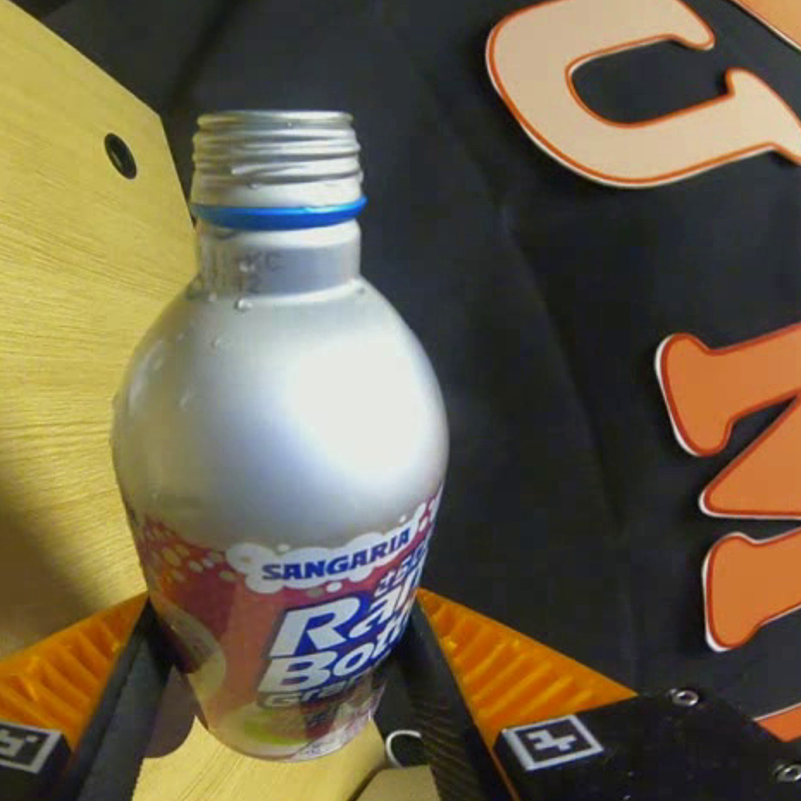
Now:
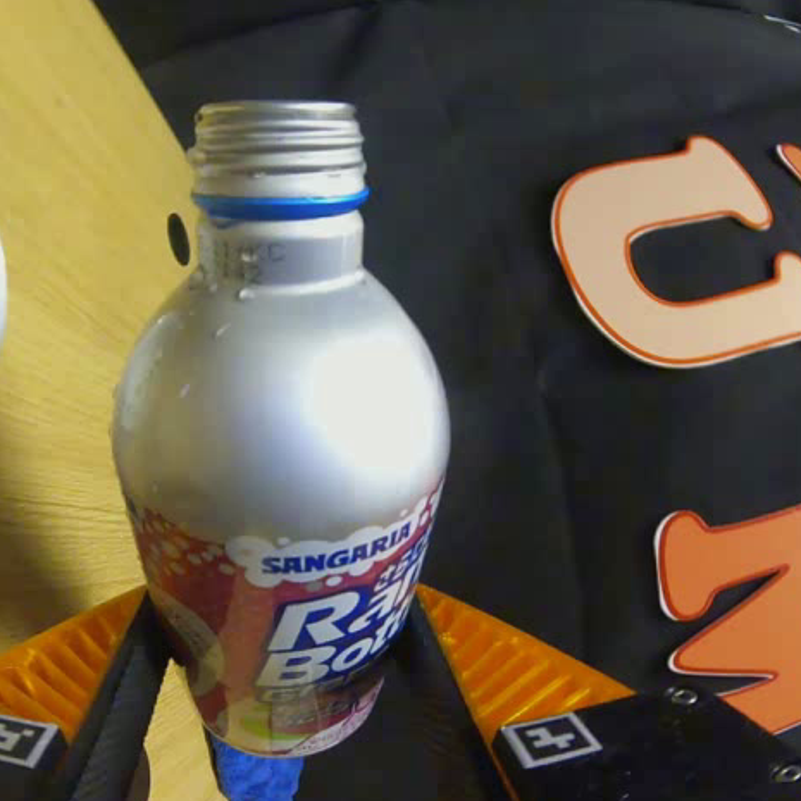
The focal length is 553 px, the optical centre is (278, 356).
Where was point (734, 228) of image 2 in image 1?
[677, 50]
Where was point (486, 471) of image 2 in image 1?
[472, 316]
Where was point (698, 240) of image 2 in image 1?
[641, 63]
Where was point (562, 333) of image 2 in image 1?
[517, 166]
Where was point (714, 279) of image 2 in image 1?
[664, 99]
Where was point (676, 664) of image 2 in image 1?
[706, 505]
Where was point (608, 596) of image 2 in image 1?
[620, 432]
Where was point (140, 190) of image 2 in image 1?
[67, 122]
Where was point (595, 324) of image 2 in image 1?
[548, 154]
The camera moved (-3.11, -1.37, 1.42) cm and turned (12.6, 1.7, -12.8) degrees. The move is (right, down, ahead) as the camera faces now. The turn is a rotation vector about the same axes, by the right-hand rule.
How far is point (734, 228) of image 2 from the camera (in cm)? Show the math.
Same point in image 1: (677, 50)
Lens distortion: too large to triangulate
Estimated depth: about 42.9 cm
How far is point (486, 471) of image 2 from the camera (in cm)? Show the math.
Same point in image 1: (472, 316)
Lens distortion: too large to triangulate
Estimated depth: about 44.2 cm
